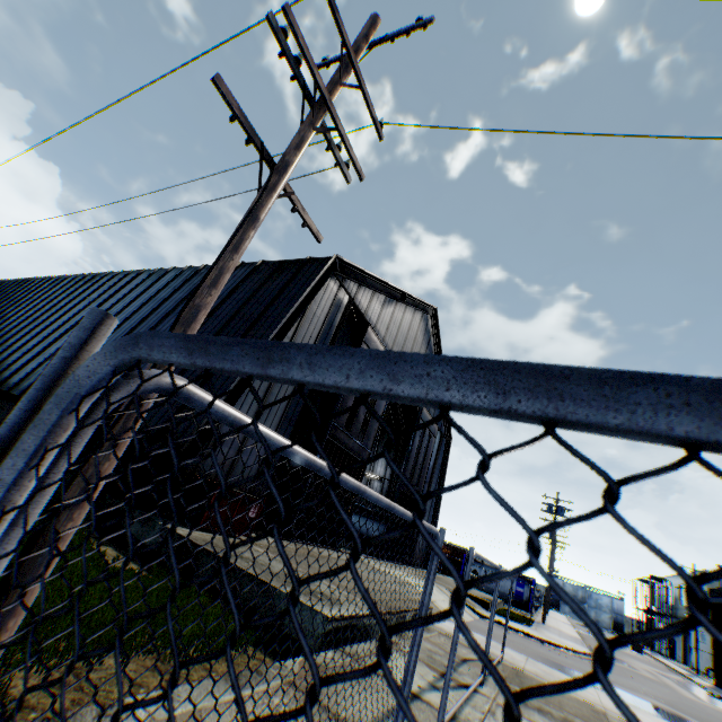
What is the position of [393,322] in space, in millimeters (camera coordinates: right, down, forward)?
(1893, -2291, 21250)

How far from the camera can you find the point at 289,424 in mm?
14180

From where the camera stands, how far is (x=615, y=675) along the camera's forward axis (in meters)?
16.4

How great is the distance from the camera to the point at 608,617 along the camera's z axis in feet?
217

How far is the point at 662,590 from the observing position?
5431 cm

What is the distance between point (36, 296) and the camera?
26906mm

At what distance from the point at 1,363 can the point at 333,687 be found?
24.3 metres

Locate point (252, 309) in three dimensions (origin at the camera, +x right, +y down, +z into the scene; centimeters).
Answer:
(-434, -205, 1438)

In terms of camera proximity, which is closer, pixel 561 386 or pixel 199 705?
pixel 561 386

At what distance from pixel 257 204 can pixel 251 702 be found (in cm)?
548

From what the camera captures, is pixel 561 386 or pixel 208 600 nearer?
pixel 561 386

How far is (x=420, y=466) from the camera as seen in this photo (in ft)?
88.3

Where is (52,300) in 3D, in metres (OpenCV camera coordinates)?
(-20.91, -4.09, 24.47)

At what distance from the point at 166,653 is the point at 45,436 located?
16.7ft

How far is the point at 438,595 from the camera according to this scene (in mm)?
17172

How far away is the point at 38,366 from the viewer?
17328 millimetres

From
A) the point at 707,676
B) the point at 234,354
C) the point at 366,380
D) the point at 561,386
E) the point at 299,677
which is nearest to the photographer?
the point at 561,386

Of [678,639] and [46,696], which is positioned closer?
[46,696]

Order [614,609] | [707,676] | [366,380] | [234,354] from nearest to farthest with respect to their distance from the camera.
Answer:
[366,380], [234,354], [707,676], [614,609]

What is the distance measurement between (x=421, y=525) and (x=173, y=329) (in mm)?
3818

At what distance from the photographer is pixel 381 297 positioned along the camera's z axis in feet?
64.9

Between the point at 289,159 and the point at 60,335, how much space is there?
68.4 feet

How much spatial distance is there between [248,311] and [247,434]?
1379 cm
